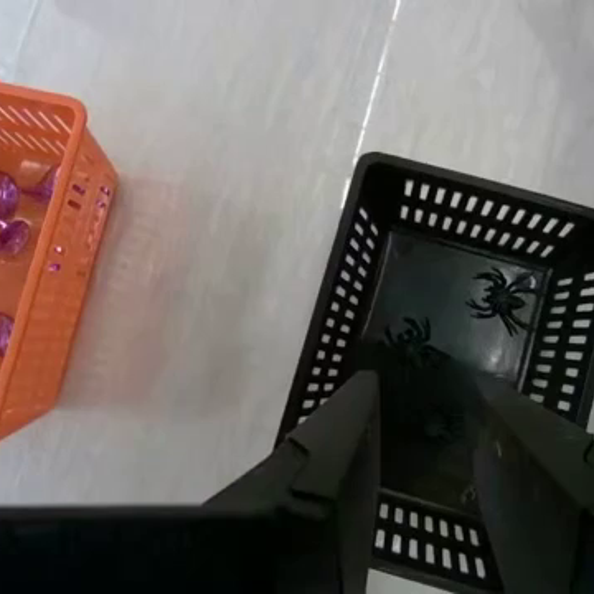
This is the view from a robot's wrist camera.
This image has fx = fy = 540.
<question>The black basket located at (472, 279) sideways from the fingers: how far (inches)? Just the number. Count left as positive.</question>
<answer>-1.4</answer>
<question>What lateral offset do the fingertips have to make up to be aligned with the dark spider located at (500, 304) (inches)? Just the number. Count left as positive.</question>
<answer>-1.9</answer>
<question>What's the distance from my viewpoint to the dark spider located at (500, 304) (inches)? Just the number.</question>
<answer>10.1</answer>
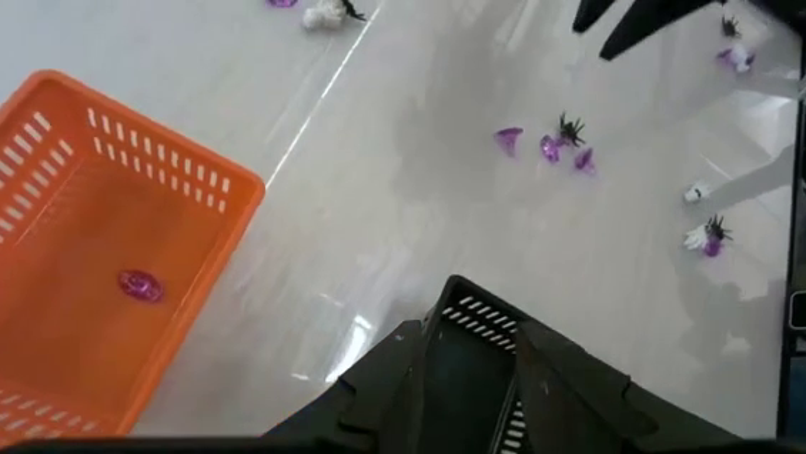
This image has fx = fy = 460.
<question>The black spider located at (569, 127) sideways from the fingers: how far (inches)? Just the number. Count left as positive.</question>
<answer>-4.6</answer>
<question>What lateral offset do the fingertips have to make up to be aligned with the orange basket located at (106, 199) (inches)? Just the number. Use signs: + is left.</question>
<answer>+7.6</answer>
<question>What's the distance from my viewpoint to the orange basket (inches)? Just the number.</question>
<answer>10.3</answer>
